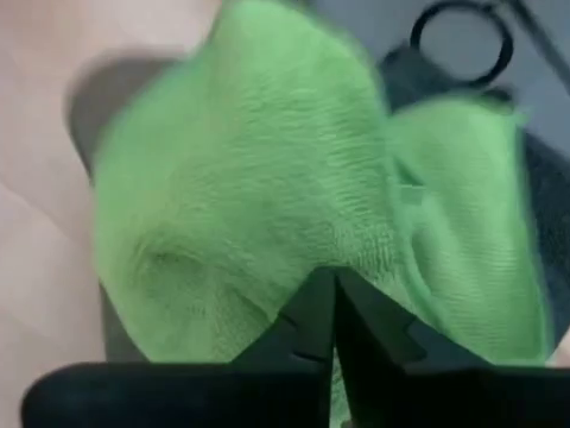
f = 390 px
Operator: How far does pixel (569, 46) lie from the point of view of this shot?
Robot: 1330 millimeters, roughly.
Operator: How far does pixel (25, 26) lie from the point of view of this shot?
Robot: 192 millimeters, roughly.
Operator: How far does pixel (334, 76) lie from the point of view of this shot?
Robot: 109 millimeters, roughly.
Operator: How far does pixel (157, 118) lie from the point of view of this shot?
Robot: 125 millimeters, roughly.
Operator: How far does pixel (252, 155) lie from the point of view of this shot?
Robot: 109 millimeters, roughly.
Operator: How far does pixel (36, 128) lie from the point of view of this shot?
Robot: 194 millimeters, roughly.
